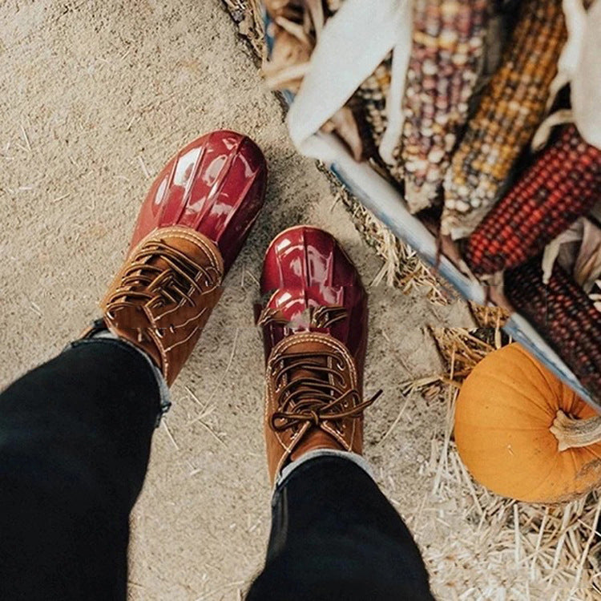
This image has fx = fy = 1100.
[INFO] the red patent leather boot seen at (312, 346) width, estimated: 10.7 centimeters
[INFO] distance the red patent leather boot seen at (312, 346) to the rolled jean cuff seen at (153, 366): 17.5 centimeters
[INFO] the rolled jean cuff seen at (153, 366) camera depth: 109.4 centimeters
